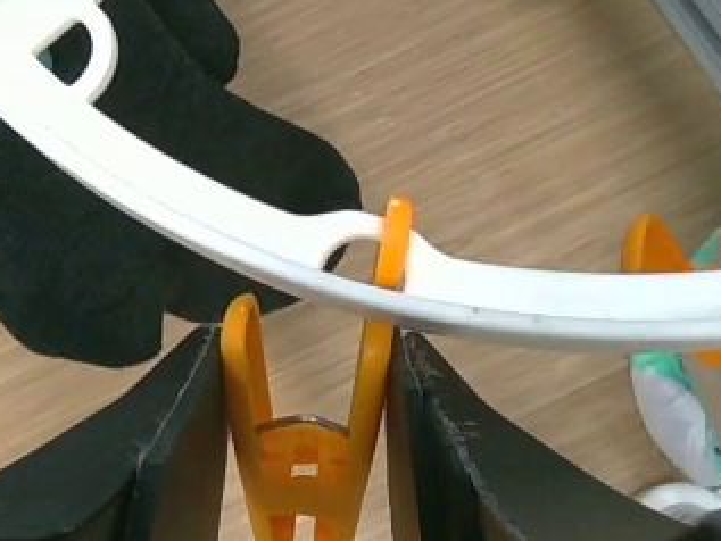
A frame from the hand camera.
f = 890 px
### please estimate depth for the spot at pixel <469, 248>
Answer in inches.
20.2

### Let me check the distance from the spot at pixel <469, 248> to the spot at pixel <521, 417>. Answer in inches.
3.9

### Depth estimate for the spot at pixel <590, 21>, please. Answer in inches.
21.7

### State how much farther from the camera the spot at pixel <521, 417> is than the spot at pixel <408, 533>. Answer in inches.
14.3

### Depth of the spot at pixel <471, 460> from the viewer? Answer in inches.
3.6

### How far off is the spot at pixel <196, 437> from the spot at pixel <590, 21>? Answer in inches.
19.8

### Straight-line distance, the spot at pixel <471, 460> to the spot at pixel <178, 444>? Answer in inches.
1.2

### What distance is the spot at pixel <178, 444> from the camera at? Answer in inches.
3.8

